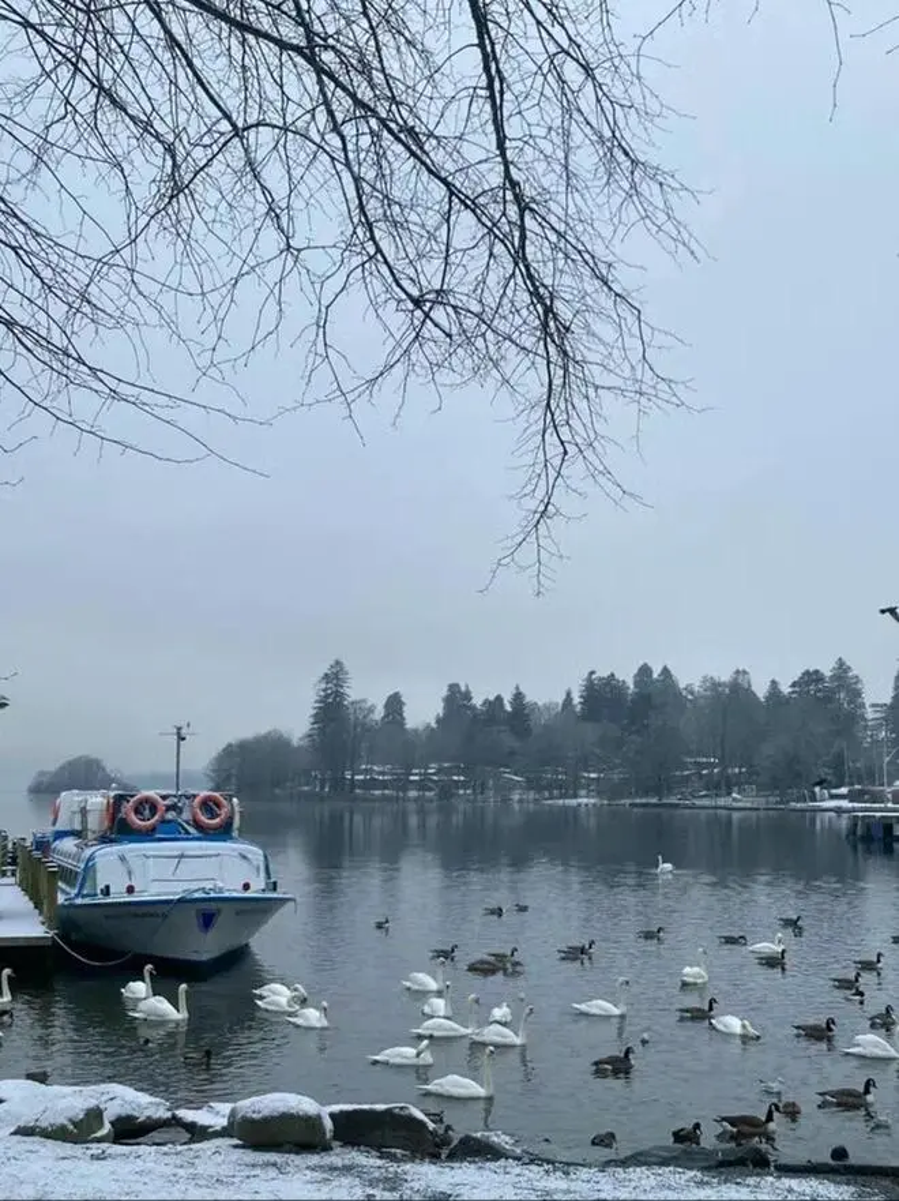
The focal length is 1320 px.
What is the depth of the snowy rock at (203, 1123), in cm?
894.5
